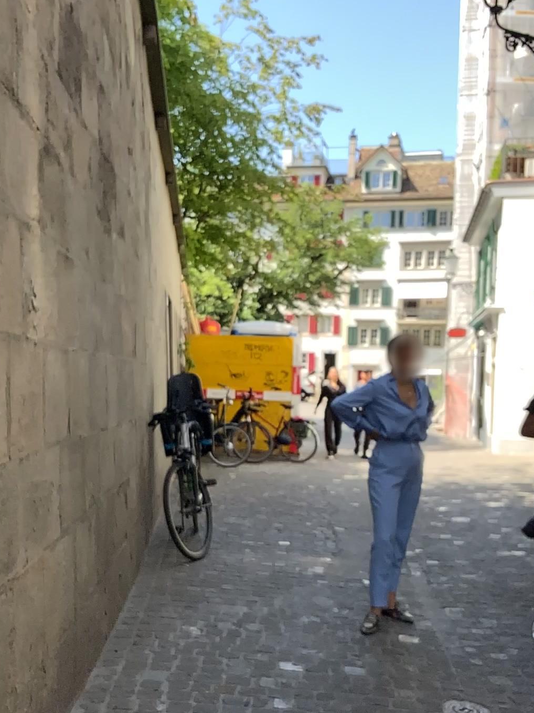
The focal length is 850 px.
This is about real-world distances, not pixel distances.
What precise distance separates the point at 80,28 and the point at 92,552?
2.23 metres

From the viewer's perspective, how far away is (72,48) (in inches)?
136

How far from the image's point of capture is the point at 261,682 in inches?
138

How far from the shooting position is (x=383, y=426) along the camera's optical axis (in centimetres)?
453

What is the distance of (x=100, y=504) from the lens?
3.87 metres

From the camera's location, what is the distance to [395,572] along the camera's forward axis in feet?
15.1

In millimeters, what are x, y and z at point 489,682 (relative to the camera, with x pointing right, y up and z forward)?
(981, -1434, 3677)

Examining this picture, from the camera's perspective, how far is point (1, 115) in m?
2.35

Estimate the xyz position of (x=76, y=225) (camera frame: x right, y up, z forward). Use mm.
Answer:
(-775, 532, 3493)

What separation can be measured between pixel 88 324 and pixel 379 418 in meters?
1.70

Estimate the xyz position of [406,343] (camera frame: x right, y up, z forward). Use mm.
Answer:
(782, 71, 4747)

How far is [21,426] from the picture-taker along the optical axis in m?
2.49

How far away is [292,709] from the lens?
10.6ft

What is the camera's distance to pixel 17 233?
8.19 ft
